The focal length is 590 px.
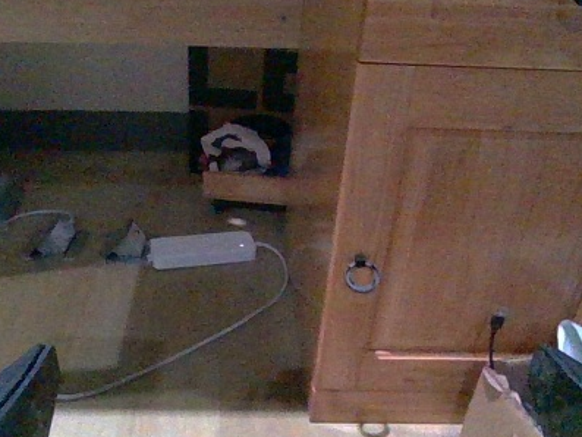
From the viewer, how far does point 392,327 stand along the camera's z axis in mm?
752

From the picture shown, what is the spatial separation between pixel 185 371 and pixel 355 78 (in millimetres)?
530

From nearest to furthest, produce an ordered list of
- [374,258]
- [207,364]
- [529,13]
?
1. [529,13]
2. [374,258]
3. [207,364]

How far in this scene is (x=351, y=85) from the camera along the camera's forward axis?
60.9 cm

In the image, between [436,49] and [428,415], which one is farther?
[428,415]

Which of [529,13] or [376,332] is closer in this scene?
[529,13]

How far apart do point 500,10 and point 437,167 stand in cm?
16.6

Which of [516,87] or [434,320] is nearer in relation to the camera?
[516,87]

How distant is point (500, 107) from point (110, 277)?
71.8cm

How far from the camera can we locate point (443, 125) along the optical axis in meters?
0.623

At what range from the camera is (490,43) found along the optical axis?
579 mm

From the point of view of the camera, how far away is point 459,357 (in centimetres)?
78.6

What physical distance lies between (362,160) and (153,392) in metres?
0.470

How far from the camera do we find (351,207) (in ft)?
2.181

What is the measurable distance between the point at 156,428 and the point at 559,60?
659 mm

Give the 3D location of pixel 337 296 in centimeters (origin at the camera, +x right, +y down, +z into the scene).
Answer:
(5.6, 9.6, 72.3)

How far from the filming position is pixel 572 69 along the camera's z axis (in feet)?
1.992

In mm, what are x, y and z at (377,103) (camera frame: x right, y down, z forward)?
(86, -116, 604)

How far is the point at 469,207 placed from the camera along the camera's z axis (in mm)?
674

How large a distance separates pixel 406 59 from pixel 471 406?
0.466m

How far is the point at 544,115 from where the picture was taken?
63.2 centimetres

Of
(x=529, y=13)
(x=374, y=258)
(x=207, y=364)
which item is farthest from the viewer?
(x=207, y=364)

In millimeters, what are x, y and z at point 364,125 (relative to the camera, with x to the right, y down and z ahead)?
(74, -96, 616)
